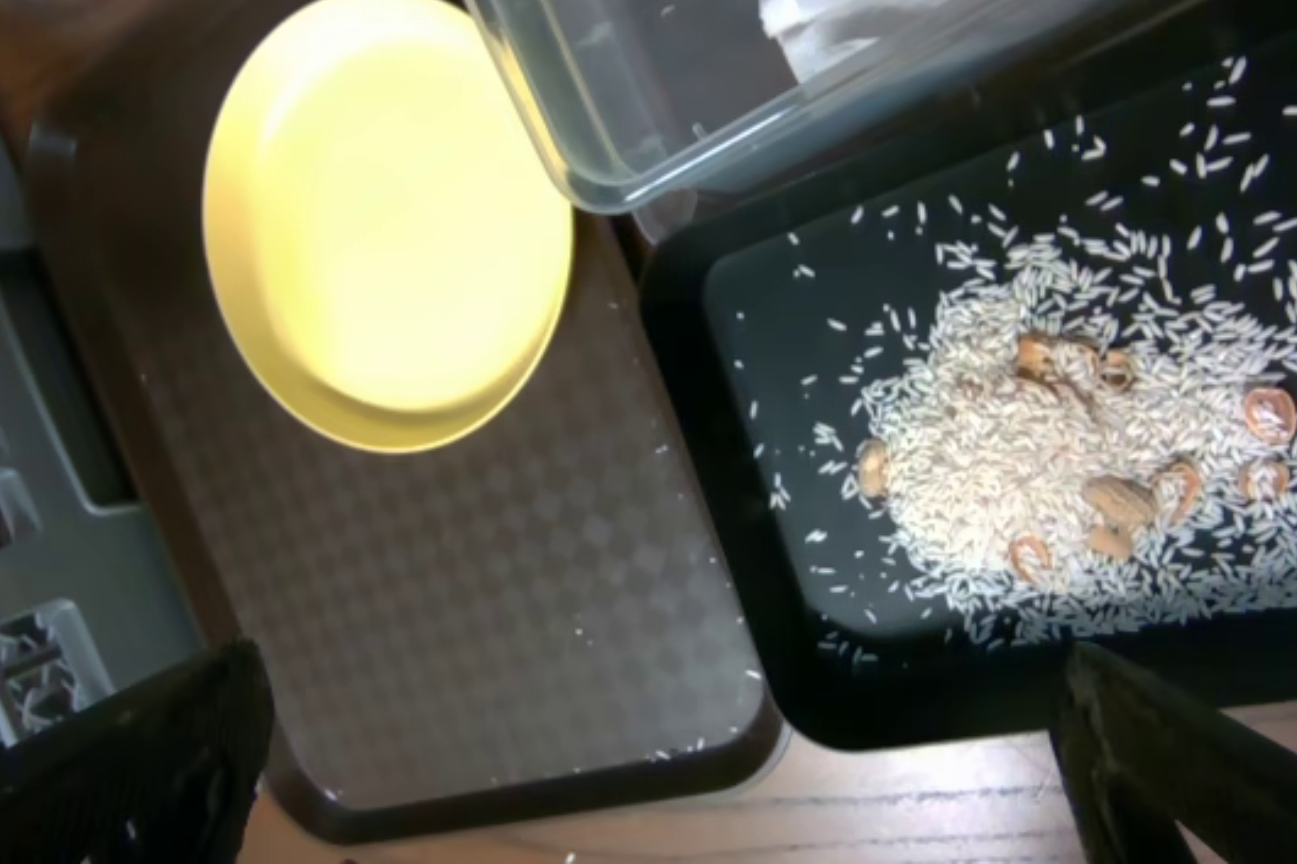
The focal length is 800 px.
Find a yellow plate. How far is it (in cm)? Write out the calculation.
Position in the image: (382, 204)
Opposite edges: (274, 29), (480, 424)
Span in the image = √((480 - 274)² + (424 - 29)²) = 445 px
Physical span ≈ 18.4 cm
Depth = focal length × physical span / span in the image = 800 × 18.4 / 445 = 33.1 cm
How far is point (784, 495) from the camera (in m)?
0.302
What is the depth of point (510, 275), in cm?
32.4
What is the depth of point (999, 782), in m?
0.293
